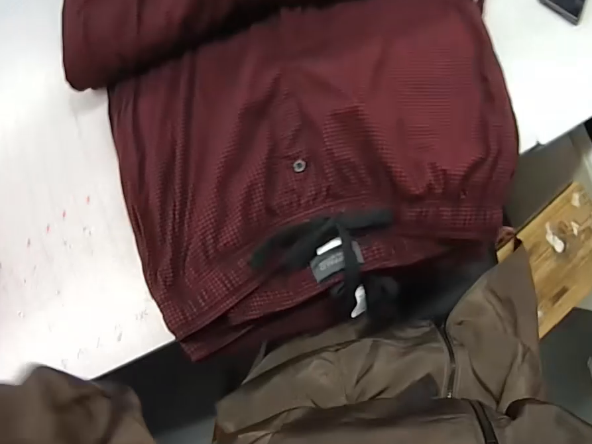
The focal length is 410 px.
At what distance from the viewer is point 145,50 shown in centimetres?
44.8

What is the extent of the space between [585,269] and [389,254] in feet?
1.554

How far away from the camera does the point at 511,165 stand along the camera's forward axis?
37.8cm

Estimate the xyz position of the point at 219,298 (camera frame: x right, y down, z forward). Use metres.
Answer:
(-0.075, 0.074, 0.390)

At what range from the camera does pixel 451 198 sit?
1.262 ft

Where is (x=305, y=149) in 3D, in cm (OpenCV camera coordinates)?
(0.9, -7.6, 42.5)

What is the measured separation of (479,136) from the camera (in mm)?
391

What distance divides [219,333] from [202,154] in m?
0.192

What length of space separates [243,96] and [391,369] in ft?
1.083

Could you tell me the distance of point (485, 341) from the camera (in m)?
0.462

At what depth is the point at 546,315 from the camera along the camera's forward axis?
1.964 feet

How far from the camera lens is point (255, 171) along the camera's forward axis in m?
0.413

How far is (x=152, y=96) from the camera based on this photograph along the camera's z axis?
470 millimetres

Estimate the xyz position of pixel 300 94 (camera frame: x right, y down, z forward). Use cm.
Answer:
(0.5, -13.9, 43.0)

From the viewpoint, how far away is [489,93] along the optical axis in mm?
404
